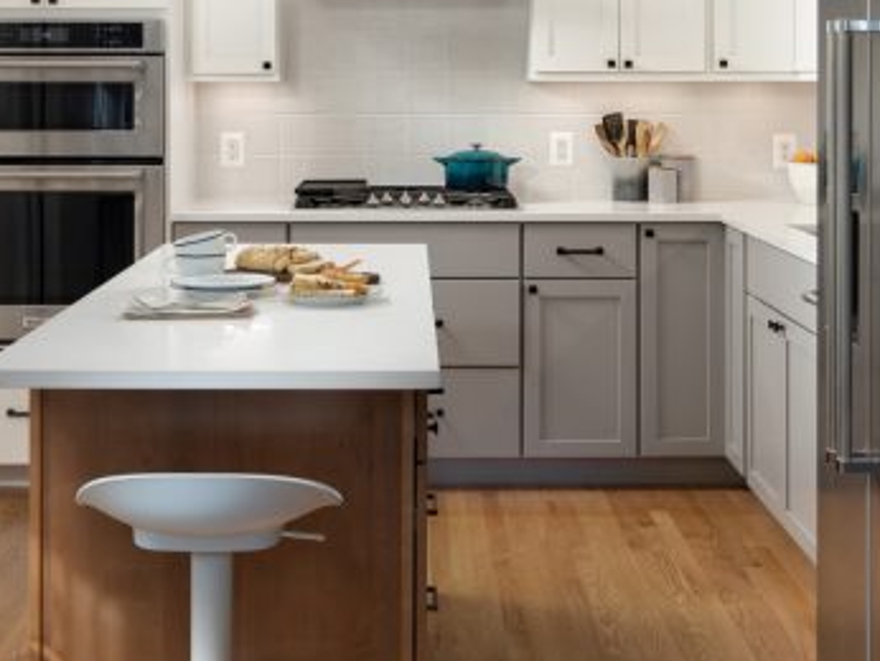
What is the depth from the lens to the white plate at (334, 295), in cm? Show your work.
Edge pixels: (287, 295), (380, 297)
Actual span across the view ≈ 19.2 cm
Span in the image = sqrt((380 - 287)^2 + (297 - 295)^2) = 93 px
Focal length ≈ 1660 px
Distance = focal length * actual span / span in the image = 1660 * 19.2 / 93 = 342.7 cm
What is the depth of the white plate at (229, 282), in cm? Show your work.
Edge pixels: (170, 283), (275, 283)
Actual span across the view ≈ 22.4 cm
Span in the image = 275 - 170 = 105 px
Distance = focal length * actual span / span in the image = 1660 * 22.4 / 105 = 354.1 cm
